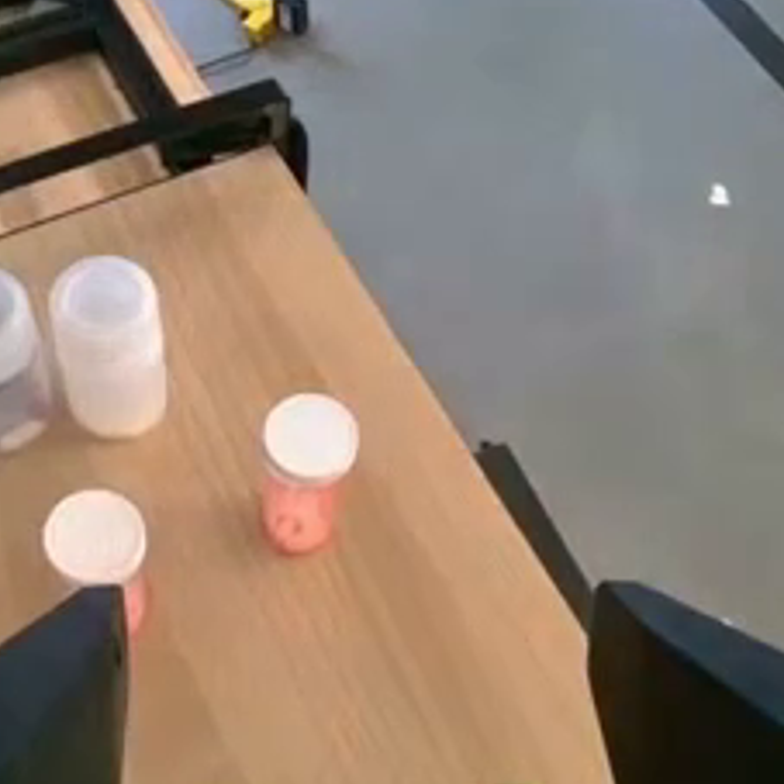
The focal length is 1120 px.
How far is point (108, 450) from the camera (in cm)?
37.5
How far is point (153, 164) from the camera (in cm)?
43.8
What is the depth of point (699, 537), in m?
1.458
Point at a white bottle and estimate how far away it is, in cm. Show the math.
Location: (105, 326)
Edges: (55, 355), (165, 338)
Apparent span = sqrt((165 - 55)^2 + (355 - 338)^2) = 111 px
Real span ≈ 3.4 cm
Depth = focal length * real span / apparent span = 1120 * 3.4 / 111 = 34.3 cm
